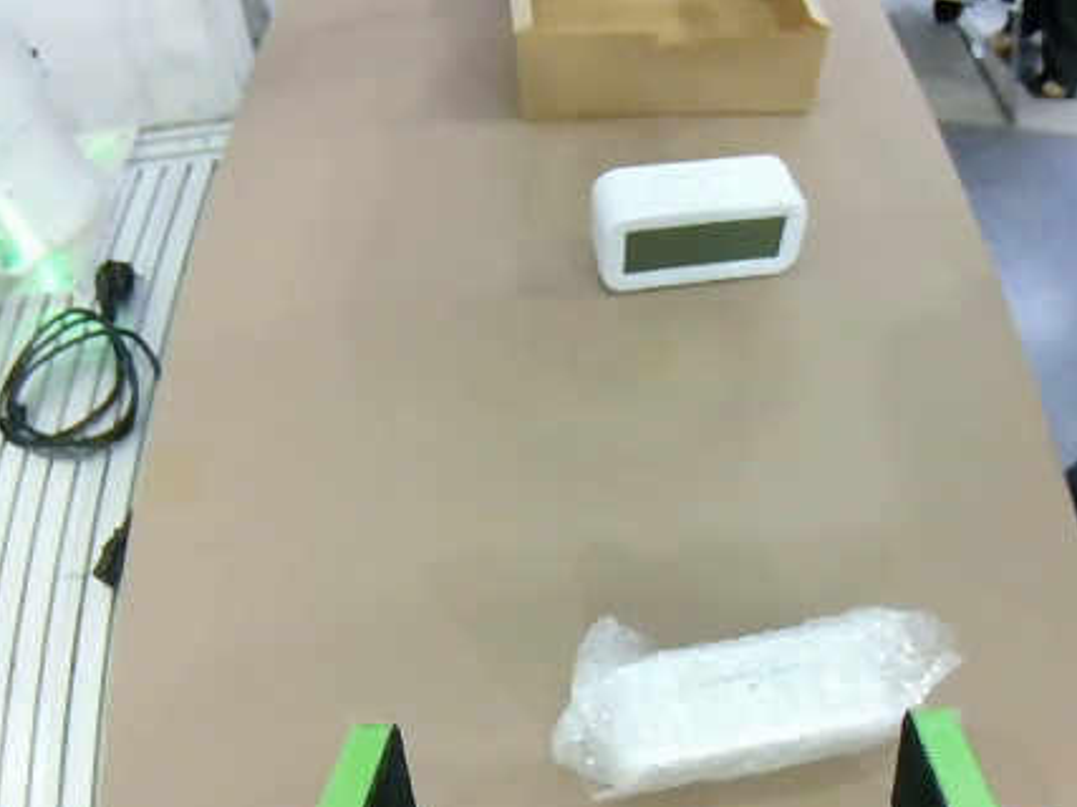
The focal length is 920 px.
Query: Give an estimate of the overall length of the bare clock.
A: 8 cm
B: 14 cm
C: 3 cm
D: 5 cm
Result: B: 14 cm
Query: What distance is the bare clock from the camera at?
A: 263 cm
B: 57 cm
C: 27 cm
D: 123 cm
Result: B: 57 cm
